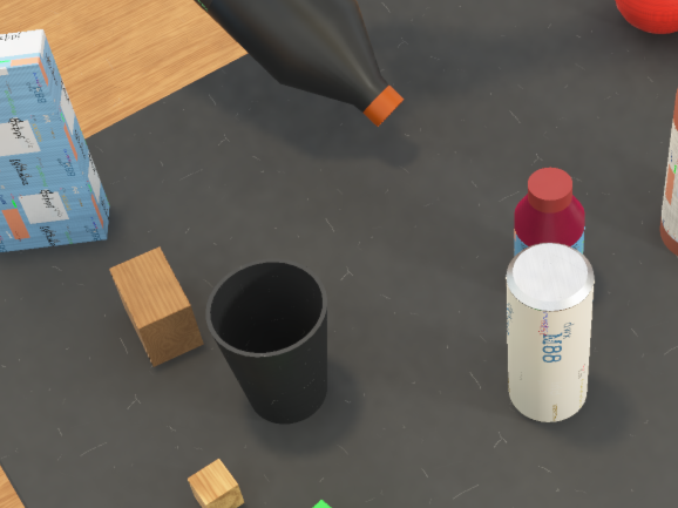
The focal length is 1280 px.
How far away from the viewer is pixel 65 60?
85.13 inches

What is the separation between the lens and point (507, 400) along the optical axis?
34.75 inches

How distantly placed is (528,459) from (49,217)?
1.351 feet

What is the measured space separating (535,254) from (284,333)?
0.204 meters

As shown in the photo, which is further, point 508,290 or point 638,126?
point 638,126

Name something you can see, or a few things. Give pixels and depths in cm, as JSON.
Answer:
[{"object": "block", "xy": [156, 306], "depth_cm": 90.8}, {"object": "cube", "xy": [216, 490], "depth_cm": 83.5}, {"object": "box", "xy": [32, 151], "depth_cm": 93.9}, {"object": "cup", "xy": [273, 323], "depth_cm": 89.6}]

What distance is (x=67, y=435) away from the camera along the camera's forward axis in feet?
2.970

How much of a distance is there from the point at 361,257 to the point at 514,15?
29.8cm

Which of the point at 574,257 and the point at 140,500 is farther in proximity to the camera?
the point at 140,500

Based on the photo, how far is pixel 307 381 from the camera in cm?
85.3

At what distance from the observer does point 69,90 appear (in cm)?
211.2

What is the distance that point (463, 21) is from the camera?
1.137 metres

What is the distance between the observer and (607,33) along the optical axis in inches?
43.55

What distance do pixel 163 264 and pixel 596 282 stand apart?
316 millimetres

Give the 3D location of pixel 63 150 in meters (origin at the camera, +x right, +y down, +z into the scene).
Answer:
(-0.201, -0.075, 0.940)

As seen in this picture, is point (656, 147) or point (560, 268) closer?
point (560, 268)

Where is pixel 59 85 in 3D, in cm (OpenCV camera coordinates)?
(-20.1, -12.2, 92.5)

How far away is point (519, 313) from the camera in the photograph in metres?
0.785
